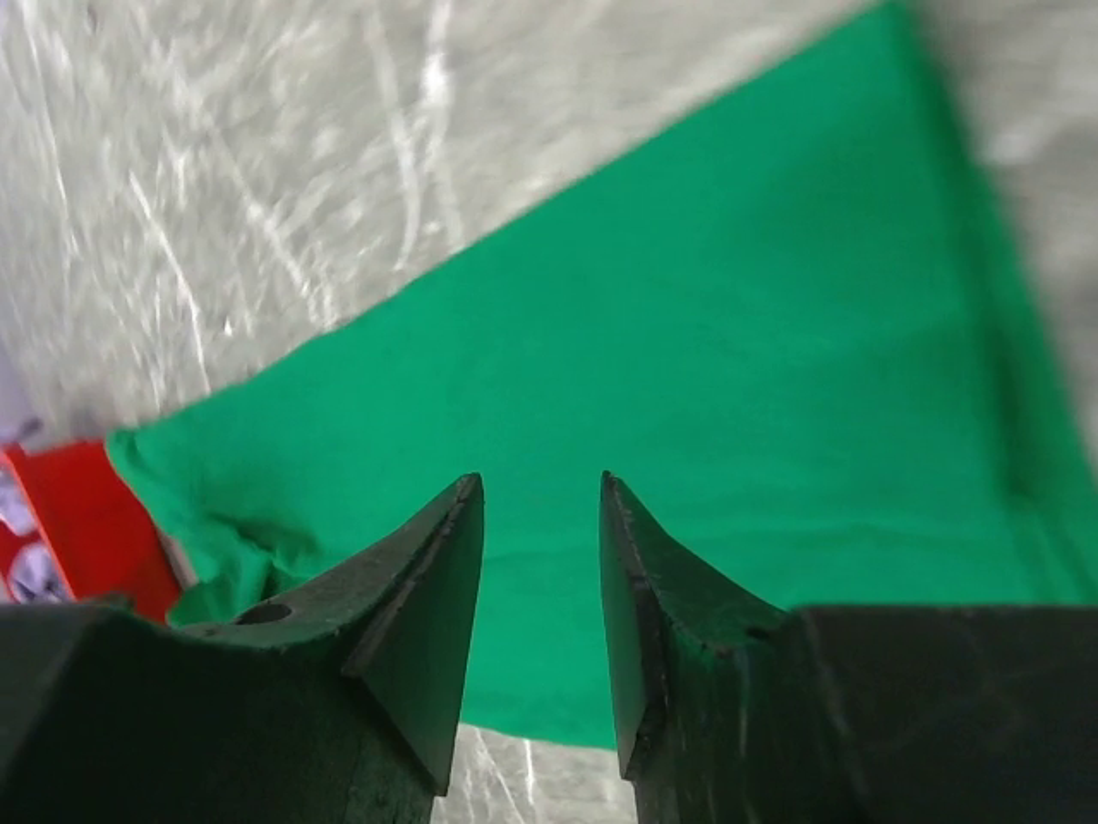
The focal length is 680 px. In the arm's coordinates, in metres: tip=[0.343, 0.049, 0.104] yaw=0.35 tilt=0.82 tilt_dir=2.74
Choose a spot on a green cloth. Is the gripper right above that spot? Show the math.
Green cloth: pixel (772, 318)
Where the gripper would land: (725, 389)
Gap right in the image ~ 0.013 m
Gap up in the image ~ 0.025 m
Image right, in the arm's axes = (cos(yaw), sin(yaw)) = (cos(0.35), sin(0.35)) = (0.939, 0.343)
Image up, in the arm's axes = (-sin(yaw), cos(yaw)) = (-0.343, 0.939)
Move = gap right * image right + gap up * image up = 0.013 * (0.939, 0.343) + 0.025 * (-0.343, 0.939) = (0.004, 0.028) m
New position = tip + move = (0.343, 0.049) + (0.004, 0.028) = (0.347, 0.077) m
Length of the move = sqrt(0.004**2 + 0.028**2) = 0.028 m
Lined up (within 0.02 m)? 0.028 >= 0.02, so no
